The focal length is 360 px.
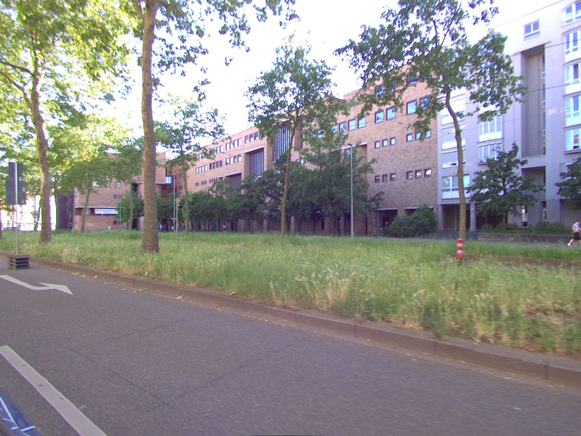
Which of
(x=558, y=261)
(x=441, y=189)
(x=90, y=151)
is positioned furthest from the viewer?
(x=90, y=151)

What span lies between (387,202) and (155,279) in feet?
132

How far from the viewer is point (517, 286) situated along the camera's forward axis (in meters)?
5.87

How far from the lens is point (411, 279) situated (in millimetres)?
7247

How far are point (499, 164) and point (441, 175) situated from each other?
6079 mm

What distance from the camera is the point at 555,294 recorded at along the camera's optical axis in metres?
5.30

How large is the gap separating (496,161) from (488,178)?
6617mm

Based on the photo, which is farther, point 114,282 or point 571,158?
point 571,158

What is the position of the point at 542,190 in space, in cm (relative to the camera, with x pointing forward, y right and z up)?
(2918, 2009, 217)

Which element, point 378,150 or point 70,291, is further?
point 378,150

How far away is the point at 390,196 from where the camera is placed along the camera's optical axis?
1800 inches

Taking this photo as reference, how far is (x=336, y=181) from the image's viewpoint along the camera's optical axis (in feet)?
115

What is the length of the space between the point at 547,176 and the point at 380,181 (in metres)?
18.3

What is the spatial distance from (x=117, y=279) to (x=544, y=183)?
38.4 m

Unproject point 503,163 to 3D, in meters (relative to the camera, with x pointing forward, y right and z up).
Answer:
(30.80, 17.98, 4.45)

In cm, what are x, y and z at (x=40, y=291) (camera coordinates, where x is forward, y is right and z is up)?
(859, -597, -171)

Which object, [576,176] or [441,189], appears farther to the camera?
[441,189]

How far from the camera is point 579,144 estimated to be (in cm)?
3041

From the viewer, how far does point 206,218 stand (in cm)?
5112

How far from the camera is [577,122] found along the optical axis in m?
30.6

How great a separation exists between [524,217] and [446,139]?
11.0 metres

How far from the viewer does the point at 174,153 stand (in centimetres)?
3051

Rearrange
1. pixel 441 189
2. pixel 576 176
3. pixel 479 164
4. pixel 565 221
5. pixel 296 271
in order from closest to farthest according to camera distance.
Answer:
pixel 296 271, pixel 576 176, pixel 565 221, pixel 479 164, pixel 441 189
